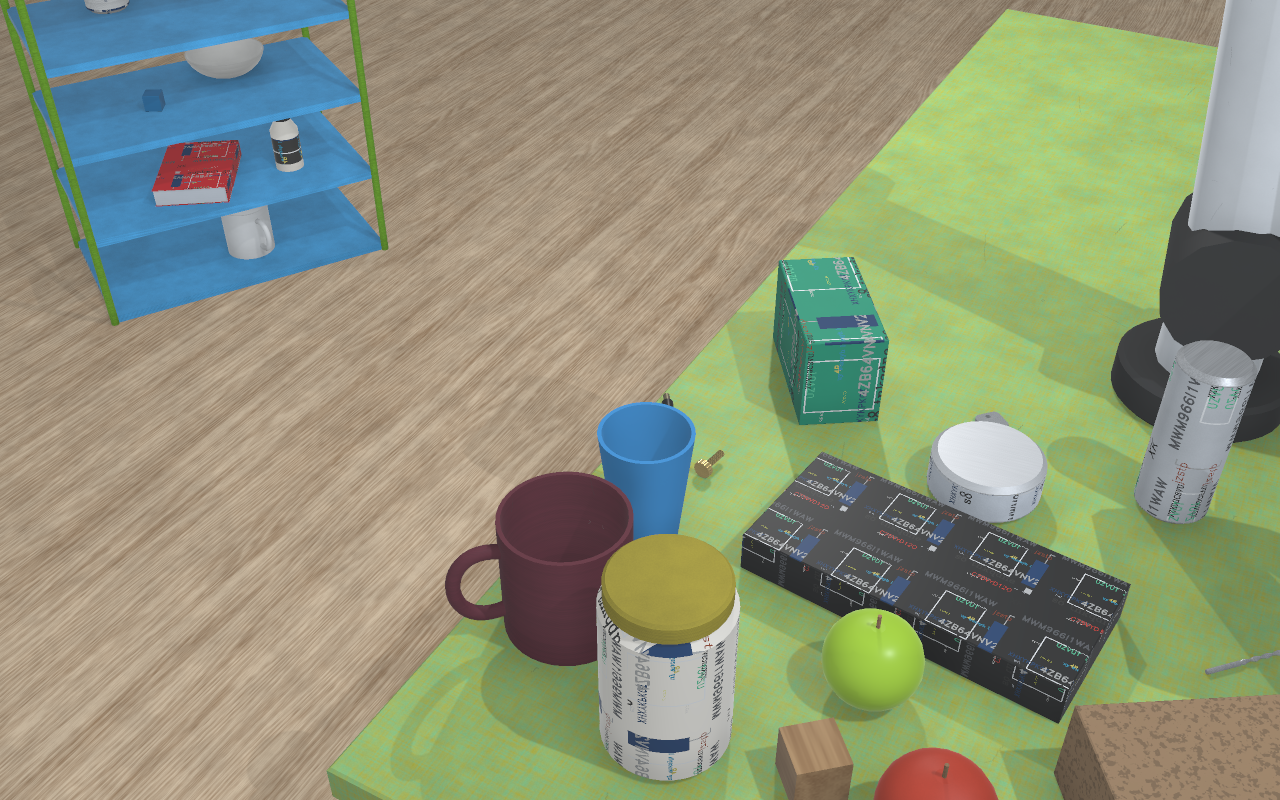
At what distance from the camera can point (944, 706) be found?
81.9 cm

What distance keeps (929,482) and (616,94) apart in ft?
7.475

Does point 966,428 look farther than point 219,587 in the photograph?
No

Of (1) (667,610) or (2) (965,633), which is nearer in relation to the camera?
(1) (667,610)

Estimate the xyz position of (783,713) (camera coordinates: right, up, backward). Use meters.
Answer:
(0.091, -0.198, -0.814)

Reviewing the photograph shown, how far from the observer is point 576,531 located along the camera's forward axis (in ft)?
2.911

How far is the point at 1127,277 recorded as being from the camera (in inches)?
48.17

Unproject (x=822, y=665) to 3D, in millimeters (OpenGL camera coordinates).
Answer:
(115, -167, -810)

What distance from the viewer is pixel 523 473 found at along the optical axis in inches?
78.40

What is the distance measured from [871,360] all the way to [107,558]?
1284 mm

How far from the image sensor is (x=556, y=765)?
0.783 meters

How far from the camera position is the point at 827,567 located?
0.870 meters

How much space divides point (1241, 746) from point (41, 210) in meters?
2.548

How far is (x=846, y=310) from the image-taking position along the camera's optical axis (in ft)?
3.387

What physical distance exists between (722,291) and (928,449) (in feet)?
4.608

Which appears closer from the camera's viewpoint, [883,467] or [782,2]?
[883,467]

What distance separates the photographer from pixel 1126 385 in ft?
3.457
